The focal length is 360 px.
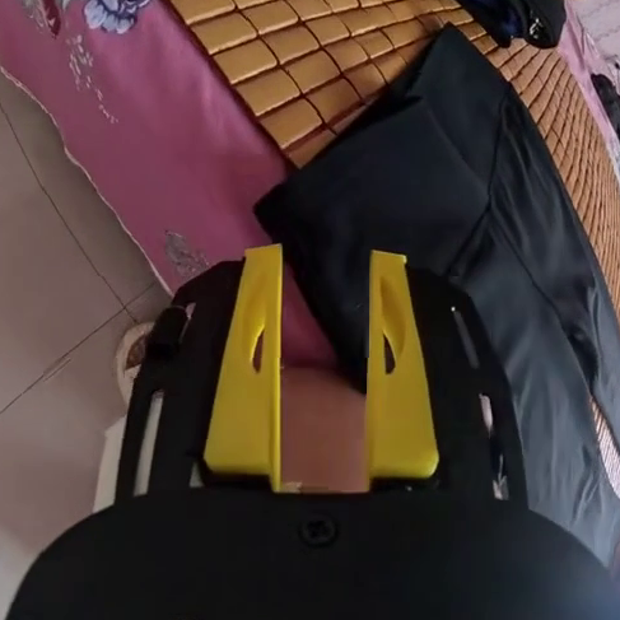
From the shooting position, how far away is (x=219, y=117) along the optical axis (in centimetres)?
21.0

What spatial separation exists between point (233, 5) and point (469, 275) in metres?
0.289

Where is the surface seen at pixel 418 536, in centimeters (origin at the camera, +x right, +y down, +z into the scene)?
(1.6, 3.7, 5.1)

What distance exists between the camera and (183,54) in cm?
19.3

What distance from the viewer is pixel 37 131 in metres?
0.599

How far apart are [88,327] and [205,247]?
0.545m

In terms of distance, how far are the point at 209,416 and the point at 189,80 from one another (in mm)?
223

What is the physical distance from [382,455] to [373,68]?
0.313 meters

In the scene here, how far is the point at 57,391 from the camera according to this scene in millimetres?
633

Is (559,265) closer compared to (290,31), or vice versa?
(290,31)

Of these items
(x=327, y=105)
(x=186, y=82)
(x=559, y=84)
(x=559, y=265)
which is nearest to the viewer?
(x=186, y=82)

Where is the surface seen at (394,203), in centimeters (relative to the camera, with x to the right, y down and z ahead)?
(6.0, -7.6, 24.4)

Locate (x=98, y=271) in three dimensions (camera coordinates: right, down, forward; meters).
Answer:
(-0.446, -0.065, 0.684)

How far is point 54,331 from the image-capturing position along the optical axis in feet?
2.081

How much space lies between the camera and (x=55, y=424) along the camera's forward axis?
2.047ft

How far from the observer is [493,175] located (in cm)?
32.5

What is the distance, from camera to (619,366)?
0.564 meters

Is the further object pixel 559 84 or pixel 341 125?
pixel 559 84

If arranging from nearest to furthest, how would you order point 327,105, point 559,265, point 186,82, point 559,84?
point 186,82 → point 327,105 → point 559,265 → point 559,84

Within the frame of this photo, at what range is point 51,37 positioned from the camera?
0.230m

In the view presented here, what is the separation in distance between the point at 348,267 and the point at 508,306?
0.633 feet

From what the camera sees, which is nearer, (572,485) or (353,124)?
(353,124)

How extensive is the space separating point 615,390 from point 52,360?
111.3 cm
